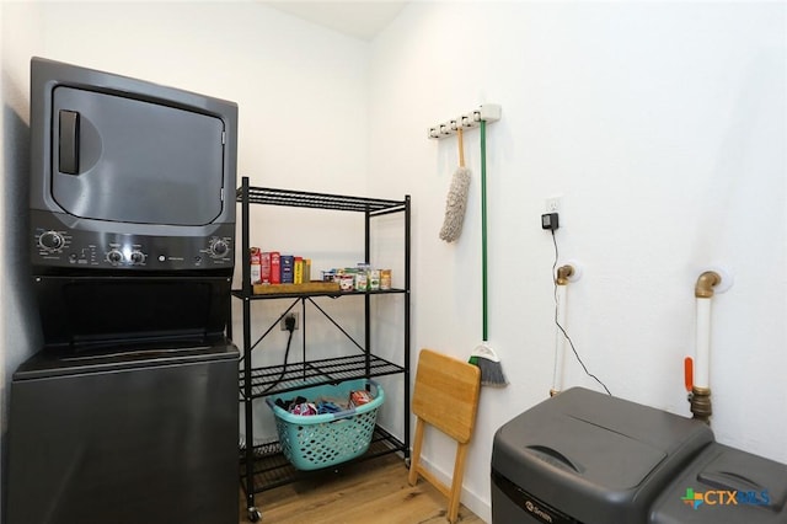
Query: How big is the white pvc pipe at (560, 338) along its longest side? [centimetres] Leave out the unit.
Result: 45
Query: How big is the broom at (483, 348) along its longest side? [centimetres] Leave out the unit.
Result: 131
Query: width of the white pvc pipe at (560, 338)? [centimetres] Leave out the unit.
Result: 4
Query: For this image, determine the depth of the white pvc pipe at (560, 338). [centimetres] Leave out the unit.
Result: 201
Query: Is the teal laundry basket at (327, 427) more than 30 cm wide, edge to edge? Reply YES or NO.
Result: YES
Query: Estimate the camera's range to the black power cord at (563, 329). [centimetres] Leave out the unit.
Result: 200
